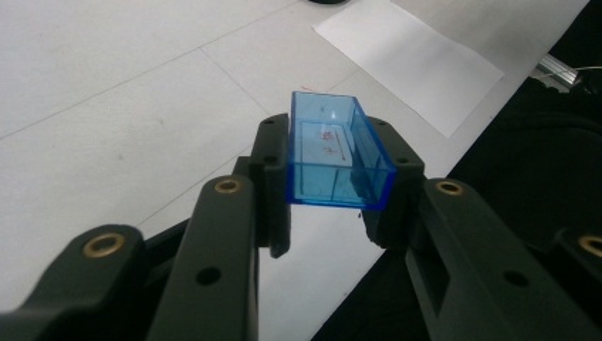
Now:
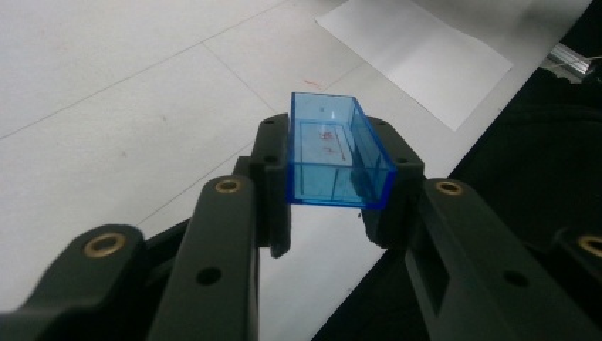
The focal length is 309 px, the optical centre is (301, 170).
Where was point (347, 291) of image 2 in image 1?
[343, 295]
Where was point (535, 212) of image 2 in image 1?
[527, 217]
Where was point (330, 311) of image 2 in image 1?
[326, 315]
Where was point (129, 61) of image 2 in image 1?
[127, 65]
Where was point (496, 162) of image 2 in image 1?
[488, 169]
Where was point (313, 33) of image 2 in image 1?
[309, 40]
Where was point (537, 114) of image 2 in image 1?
[527, 122]
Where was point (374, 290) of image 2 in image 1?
[369, 294]
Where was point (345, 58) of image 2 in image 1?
[341, 65]
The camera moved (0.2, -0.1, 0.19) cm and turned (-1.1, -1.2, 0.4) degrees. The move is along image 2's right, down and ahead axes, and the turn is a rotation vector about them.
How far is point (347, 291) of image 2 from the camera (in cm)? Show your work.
Same point in image 1: (343, 295)
Lens distortion: small
Without the rotation = (343, 295) rotated by (1.1, 1.2, -0.4) degrees = (350, 288)
Parallax in x = 350 - 347 = 3 px, too small to triangulate
Estimated depth ≈ 17.2 cm
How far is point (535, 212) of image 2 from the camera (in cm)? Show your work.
Same point in image 1: (527, 217)
Lens distortion: small
Without the rotation = (527, 217) rotated by (1.1, 1.2, -0.4) degrees = (537, 210)
Parallax in x = 537 - 535 = 2 px, too small to triangulate
Estimated depth ≈ 22.4 cm
